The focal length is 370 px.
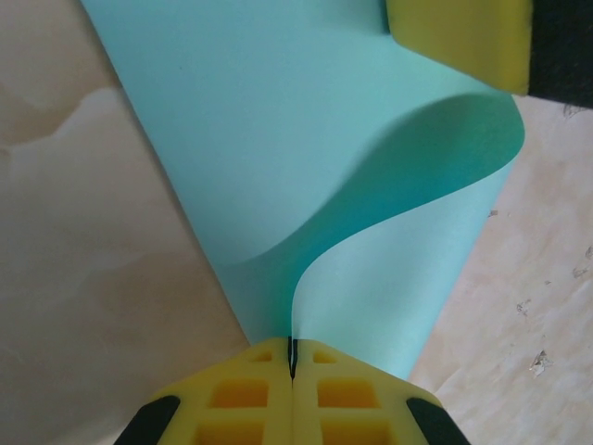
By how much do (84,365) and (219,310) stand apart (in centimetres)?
3.2

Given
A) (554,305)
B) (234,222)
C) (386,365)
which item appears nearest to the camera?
(234,222)

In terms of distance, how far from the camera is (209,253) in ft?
0.282

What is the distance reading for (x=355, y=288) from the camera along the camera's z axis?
0.102 meters

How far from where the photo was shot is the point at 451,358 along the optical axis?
0.452ft

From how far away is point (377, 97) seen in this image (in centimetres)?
9.2

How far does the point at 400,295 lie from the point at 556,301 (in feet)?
0.330

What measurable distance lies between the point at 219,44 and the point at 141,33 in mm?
15

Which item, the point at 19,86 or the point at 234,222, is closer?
the point at 19,86

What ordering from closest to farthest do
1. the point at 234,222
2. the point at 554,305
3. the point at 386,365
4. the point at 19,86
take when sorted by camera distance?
the point at 19,86 < the point at 234,222 < the point at 386,365 < the point at 554,305

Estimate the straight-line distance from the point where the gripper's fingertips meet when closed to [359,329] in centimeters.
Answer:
2.3

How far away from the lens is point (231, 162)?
0.267ft

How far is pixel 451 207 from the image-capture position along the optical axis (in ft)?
0.362

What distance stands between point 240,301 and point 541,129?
4.67 inches

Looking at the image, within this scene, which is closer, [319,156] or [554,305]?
[319,156]

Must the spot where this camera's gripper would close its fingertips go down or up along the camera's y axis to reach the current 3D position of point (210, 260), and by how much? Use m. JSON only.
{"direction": "up", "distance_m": 0.026}

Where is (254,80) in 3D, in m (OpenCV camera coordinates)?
(-0.008, -0.031, 0.079)

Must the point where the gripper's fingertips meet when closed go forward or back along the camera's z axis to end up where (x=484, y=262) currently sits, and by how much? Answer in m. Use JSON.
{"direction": "forward", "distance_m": 0.038}

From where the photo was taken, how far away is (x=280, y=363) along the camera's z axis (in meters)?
0.077

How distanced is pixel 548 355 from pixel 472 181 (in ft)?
0.381

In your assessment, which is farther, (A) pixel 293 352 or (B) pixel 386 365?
(B) pixel 386 365

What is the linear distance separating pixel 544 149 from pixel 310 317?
10.6 centimetres

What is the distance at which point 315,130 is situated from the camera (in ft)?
0.286

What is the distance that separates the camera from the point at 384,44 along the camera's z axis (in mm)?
88

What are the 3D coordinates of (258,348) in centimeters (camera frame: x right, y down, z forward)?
(-0.7, 2.8, 8.3)

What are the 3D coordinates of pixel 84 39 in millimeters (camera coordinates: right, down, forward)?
(-37, -34, 65)

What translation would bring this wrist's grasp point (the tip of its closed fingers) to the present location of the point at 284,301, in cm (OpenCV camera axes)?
(-0.2, -1.4, 0.2)
